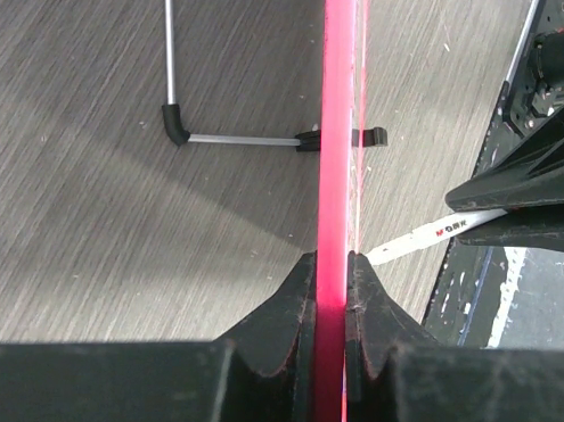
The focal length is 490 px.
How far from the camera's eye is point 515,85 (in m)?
0.517

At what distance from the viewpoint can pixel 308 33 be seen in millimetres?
371

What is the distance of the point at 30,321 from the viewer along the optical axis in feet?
0.915

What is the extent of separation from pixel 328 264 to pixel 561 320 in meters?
0.617

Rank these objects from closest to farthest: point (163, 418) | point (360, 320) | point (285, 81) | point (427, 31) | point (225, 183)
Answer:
1. point (163, 418)
2. point (360, 320)
3. point (225, 183)
4. point (285, 81)
5. point (427, 31)

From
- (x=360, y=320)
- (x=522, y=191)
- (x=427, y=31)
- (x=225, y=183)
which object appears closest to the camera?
(x=360, y=320)

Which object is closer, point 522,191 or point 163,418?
point 163,418

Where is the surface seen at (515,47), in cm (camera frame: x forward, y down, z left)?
(52.8, -18.6, -26.5)

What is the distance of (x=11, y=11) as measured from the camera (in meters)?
0.269

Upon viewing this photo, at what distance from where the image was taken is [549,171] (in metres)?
0.201

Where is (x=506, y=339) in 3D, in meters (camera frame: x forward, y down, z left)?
(0.527, 0.145, -0.252)

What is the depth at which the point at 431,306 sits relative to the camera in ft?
1.507

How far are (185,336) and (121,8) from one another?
20.4 cm

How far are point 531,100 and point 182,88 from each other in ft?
1.305

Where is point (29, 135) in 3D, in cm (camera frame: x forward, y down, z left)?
(27.5, -4.0, 13.3)

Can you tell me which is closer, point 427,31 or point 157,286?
point 157,286

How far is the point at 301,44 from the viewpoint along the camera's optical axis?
14.49 inches

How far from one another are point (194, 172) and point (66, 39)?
10.3 cm

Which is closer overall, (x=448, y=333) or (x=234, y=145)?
(x=234, y=145)

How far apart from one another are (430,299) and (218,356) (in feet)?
1.482

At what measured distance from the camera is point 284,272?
1.203ft

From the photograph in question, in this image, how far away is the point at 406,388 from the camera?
1.26 inches

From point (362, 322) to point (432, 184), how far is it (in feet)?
1.281
